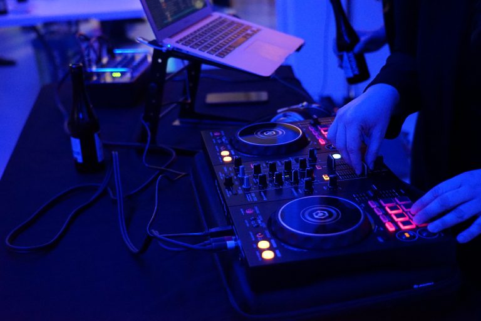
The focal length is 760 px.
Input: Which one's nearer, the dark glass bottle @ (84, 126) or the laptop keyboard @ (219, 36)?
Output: The dark glass bottle is closer.
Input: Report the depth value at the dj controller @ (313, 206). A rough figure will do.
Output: Approximately 1.1 m.
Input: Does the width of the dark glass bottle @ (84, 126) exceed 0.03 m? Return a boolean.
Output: true
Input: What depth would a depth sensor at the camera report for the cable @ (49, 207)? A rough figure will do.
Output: About 1.3 m from the camera.
